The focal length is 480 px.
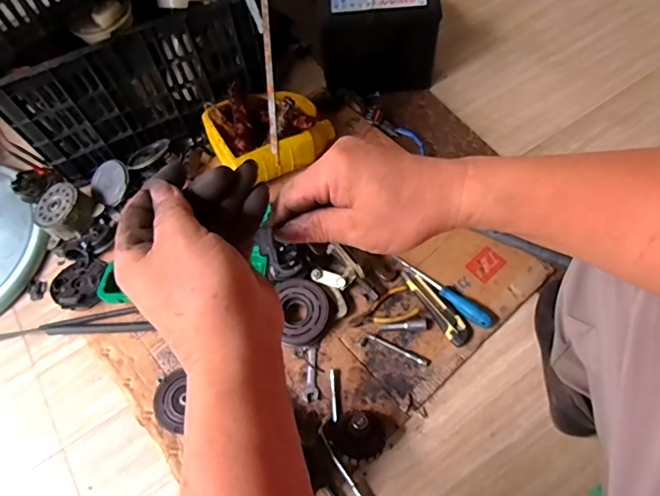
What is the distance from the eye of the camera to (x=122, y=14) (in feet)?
2.921

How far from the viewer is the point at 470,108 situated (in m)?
1.031

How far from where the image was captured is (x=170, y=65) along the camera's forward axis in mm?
889

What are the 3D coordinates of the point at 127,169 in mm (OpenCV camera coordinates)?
(-407, -158, 958)

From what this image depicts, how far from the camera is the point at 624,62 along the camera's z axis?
1087mm

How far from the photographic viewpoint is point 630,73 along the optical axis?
1.073m

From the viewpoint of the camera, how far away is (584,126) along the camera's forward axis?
100.8 centimetres

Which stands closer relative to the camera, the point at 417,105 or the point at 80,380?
the point at 80,380

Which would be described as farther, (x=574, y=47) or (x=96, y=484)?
(x=574, y=47)

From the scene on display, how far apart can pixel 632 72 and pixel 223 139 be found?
921 mm

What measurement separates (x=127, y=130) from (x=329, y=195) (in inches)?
32.40

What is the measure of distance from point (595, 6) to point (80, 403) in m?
1.439

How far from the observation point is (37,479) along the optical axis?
1.448 m

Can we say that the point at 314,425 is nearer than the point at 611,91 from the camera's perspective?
Yes

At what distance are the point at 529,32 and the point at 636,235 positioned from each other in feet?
3.387

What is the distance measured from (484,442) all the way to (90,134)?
0.911 metres

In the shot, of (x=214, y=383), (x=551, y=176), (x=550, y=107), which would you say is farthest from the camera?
(x=550, y=107)

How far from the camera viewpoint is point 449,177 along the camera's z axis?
289 mm

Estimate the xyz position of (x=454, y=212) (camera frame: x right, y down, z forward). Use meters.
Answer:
(0.076, -0.021, 0.290)

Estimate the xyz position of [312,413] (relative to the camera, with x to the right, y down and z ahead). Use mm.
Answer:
(-28, 262, 756)

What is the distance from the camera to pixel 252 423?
0.749 feet

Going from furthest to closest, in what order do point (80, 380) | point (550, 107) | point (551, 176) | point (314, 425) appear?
point (550, 107)
point (80, 380)
point (314, 425)
point (551, 176)

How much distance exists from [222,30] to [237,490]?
2.770 ft
